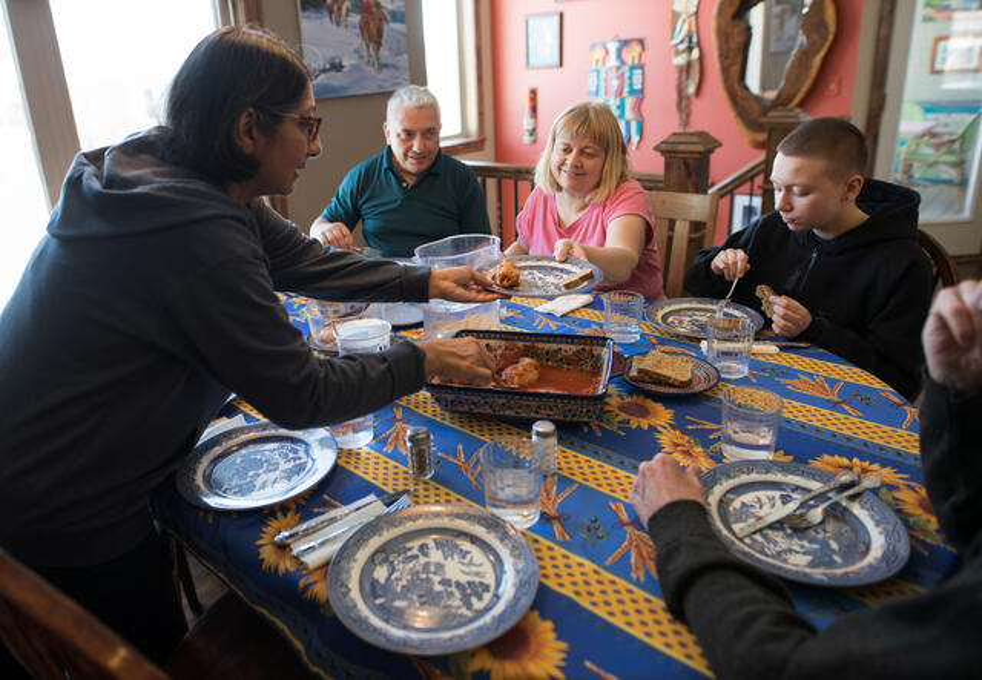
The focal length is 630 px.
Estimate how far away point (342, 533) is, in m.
0.940
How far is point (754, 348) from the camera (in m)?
1.572
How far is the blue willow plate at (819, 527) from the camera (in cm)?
91.5
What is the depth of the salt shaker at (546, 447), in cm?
107.0
